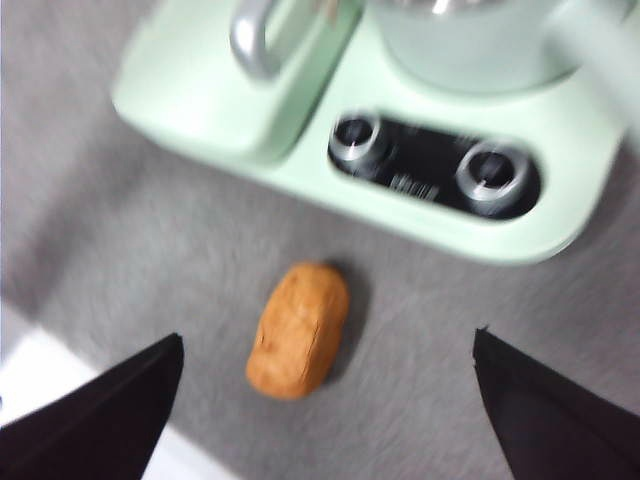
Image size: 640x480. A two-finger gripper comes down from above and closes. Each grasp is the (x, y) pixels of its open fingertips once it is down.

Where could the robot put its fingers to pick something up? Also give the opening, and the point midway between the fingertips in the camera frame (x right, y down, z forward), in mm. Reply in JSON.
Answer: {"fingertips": [[256, 325], [362, 349]], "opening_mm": 83, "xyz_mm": [-15, 68, 313]}

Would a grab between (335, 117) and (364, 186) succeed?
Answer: Yes

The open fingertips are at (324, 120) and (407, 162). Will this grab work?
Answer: Yes

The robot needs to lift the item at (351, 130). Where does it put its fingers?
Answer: [[326, 115], [404, 171]]

